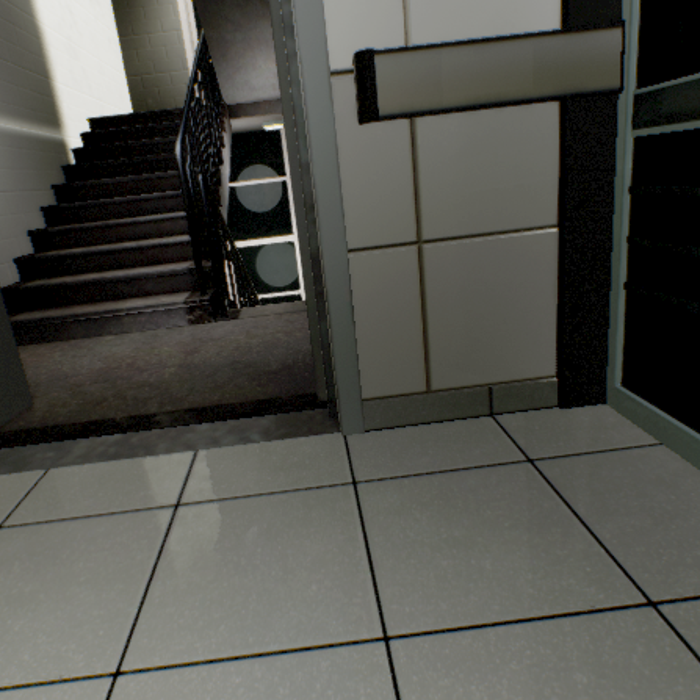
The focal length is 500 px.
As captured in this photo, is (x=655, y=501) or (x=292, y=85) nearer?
(x=655, y=501)

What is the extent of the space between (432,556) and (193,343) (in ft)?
6.81

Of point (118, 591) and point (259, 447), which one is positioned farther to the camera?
point (259, 447)

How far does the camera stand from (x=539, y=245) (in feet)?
5.22

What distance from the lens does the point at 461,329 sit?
165cm

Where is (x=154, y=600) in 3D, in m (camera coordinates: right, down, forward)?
(-0.43, 0.54, 1.09)

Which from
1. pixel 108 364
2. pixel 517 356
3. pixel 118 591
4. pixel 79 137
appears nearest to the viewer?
pixel 118 591

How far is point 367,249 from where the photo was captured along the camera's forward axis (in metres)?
1.53

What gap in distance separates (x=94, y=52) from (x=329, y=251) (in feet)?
19.4

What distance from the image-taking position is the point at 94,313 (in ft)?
10.3

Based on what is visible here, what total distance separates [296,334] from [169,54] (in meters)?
5.87

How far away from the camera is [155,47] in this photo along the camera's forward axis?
6.48 metres

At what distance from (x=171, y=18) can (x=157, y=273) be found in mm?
5106

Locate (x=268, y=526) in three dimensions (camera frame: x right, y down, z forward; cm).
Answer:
(-21, 44, 129)

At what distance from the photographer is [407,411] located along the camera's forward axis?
1706 mm

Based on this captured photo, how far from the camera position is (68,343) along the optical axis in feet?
10.2

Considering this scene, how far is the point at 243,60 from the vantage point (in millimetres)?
4624

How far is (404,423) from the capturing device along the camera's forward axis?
172 cm

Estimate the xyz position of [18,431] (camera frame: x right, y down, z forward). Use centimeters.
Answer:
(-133, 32, 194)

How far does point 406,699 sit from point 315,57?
4.78 feet

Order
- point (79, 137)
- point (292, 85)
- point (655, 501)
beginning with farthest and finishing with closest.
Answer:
point (79, 137), point (292, 85), point (655, 501)

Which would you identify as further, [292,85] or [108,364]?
[108,364]

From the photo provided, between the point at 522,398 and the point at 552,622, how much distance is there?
851mm
